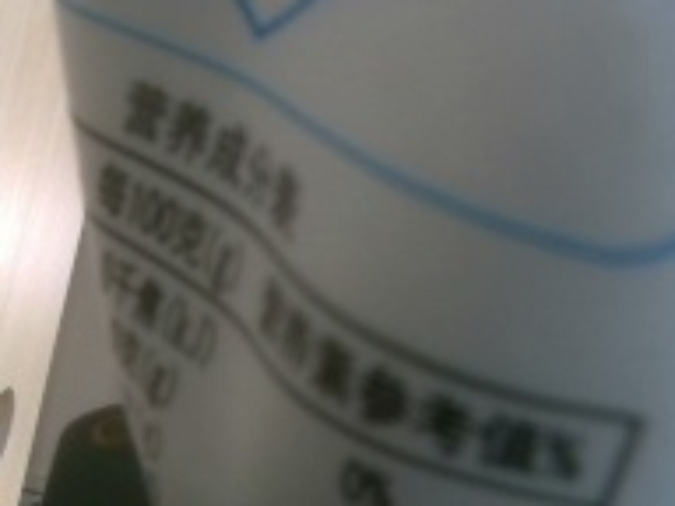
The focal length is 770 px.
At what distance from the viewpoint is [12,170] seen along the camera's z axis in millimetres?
356

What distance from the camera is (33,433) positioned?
51.4cm

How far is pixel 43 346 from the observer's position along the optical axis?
0.489 meters

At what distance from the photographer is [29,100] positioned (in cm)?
35.9

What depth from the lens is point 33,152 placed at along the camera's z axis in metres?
0.381
